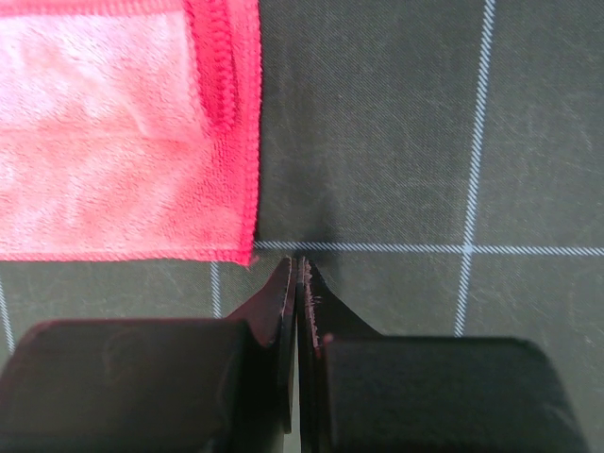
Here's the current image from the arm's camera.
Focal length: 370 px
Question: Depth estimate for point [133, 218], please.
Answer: I'd say 6.1 inches.

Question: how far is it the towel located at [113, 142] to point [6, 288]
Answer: approx 3.9 inches

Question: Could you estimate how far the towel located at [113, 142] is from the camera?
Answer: Looks like 5.6 inches.

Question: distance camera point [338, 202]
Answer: About 5.8 inches.

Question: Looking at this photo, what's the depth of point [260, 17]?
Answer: Looks like 5.3 inches.

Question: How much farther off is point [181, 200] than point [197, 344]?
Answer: Point [181, 200] is 4.7 inches farther back.

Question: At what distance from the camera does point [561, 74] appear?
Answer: About 5.0 inches.

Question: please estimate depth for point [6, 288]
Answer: I'd estimate 6.9 inches.

